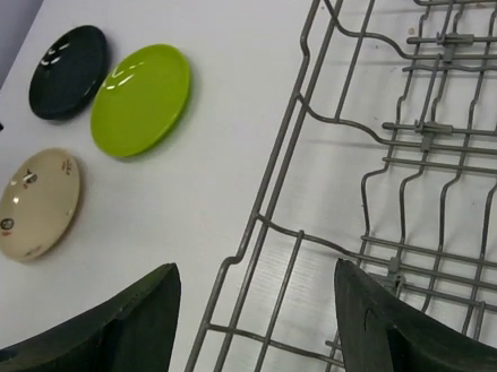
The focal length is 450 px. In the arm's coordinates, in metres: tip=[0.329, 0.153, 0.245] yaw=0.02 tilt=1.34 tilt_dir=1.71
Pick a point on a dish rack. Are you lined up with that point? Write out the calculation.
Dish rack: pixel (470, 85)
Where the gripper would land if lowered straight down: (399, 351)
Gap right in the image ≈ 0.086 m
Gap up in the image ≈ 0.202 m
Image right, in the arm's axes = (cos(yaw), sin(yaw)) = (cos(0.02), sin(0.02)) = (1.000, 0.020)
Image up, in the arm's axes = (-sin(yaw), cos(yaw)) = (-0.020, 1.000)
Move = gap right · image right + gap up · image up = 0.086 · (1.000, 0.020) + 0.202 · (-0.020, 1.000) = (0.082, 0.204) m
Goal = tip + move = (0.329, 0.153) + (0.082, 0.204) = (0.411, 0.357) m
Length of the move = √(0.082² + 0.204²) = 0.220 m
Lined up (within 0.02 m)? 0.220 ≥ 0.02, so no
